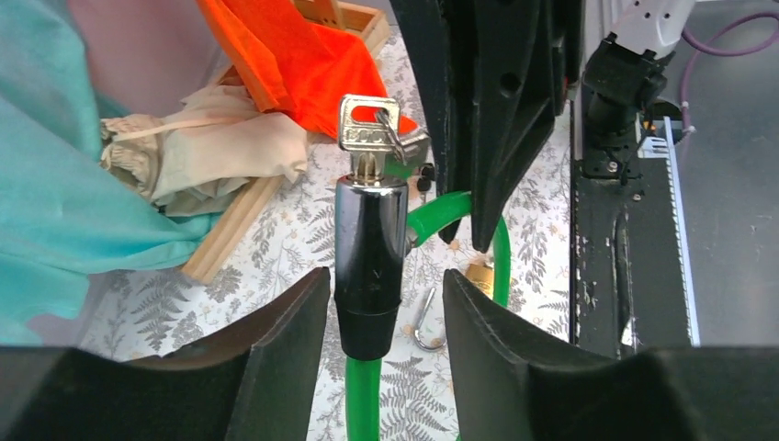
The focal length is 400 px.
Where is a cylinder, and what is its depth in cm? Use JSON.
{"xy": [371, 204], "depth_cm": 10.9}
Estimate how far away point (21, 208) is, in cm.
38.6
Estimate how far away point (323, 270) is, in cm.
14.2
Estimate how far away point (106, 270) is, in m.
0.429
